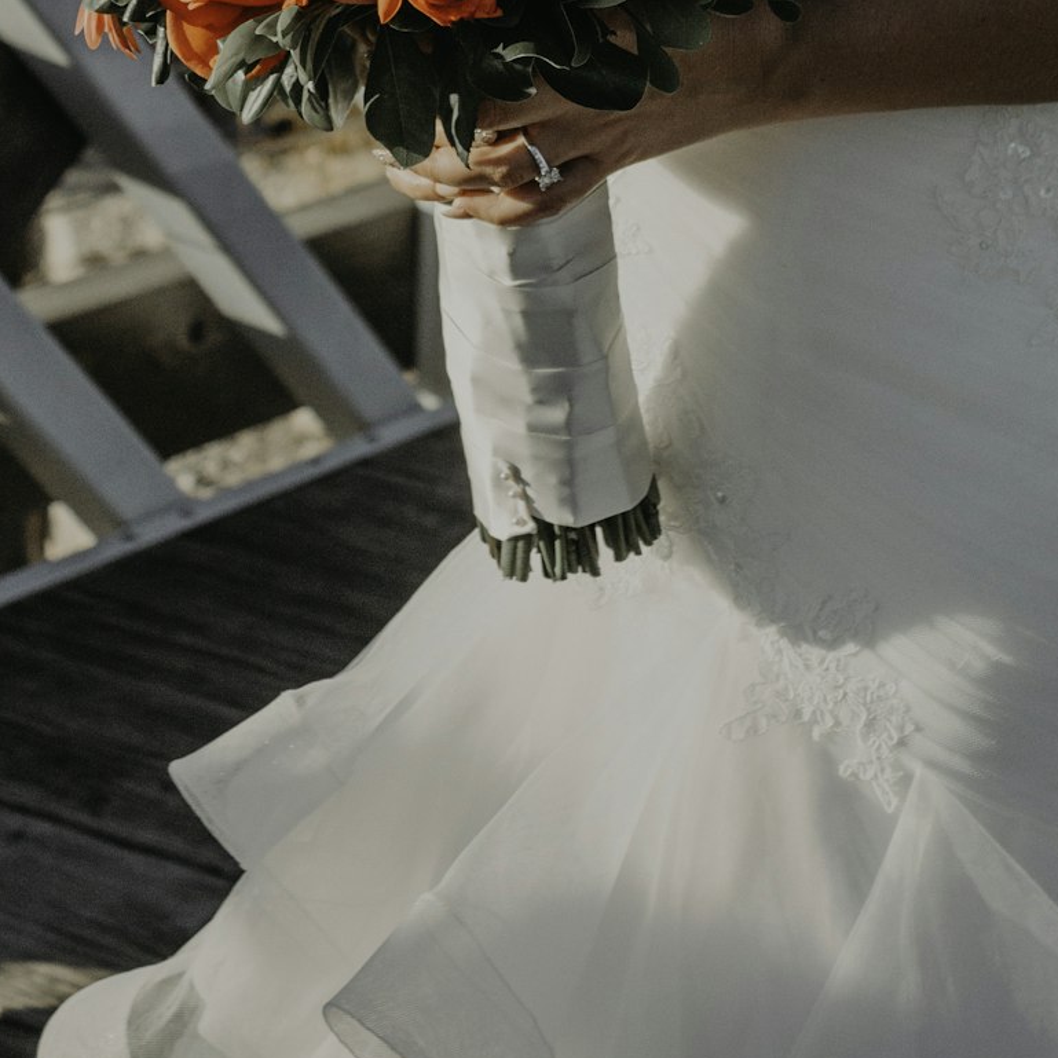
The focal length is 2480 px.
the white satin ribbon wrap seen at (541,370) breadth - 7.9 cm.
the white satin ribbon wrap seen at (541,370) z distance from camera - 107.0 cm.
